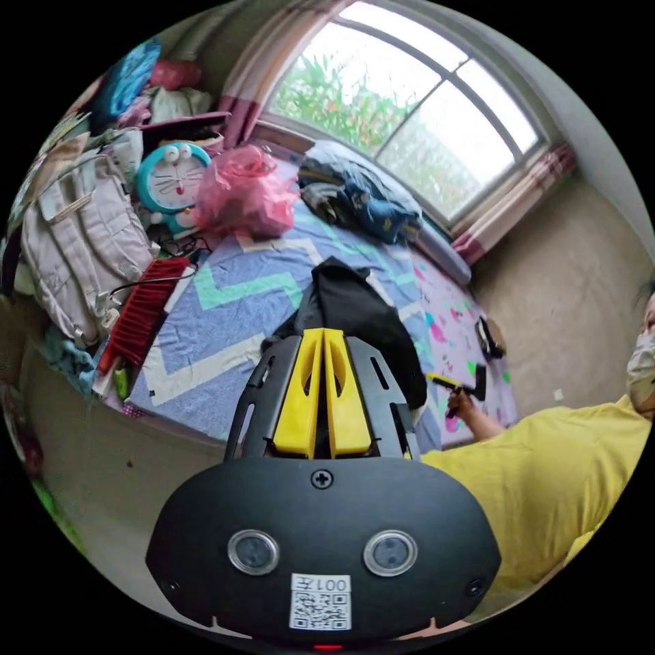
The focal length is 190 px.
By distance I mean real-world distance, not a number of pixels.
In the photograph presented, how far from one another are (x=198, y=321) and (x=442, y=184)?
2.439 m

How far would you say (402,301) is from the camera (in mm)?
925

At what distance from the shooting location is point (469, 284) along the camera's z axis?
6.795ft

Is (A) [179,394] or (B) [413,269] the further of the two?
(B) [413,269]

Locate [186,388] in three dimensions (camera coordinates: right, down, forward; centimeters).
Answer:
(-31.8, 12.2, 33.8)

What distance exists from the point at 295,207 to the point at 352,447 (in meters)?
1.072

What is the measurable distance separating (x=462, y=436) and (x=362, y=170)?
5.834ft

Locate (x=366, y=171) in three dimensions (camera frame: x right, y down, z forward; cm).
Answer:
(24.9, -113.8, 105.4)

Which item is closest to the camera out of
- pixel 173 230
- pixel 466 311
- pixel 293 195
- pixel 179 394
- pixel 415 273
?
pixel 179 394

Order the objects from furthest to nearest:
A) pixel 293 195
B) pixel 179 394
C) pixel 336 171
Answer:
pixel 336 171, pixel 293 195, pixel 179 394

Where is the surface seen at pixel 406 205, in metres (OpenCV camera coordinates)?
(0.557, -0.942, 1.163)

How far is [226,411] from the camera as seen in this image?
1.190 ft

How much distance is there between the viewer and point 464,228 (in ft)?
5.710

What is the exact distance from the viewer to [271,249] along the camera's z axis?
65.0cm

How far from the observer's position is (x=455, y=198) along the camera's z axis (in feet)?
5.199

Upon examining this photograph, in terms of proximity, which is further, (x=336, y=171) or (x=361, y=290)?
(x=336, y=171)

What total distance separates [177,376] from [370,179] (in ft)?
4.834

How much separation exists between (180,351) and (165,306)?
0.445 ft

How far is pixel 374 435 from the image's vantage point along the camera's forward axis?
0.065 m

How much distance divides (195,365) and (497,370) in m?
2.356

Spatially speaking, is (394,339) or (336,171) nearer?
(394,339)

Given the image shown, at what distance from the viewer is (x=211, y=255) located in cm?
51.7

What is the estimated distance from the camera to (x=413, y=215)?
98.8 centimetres
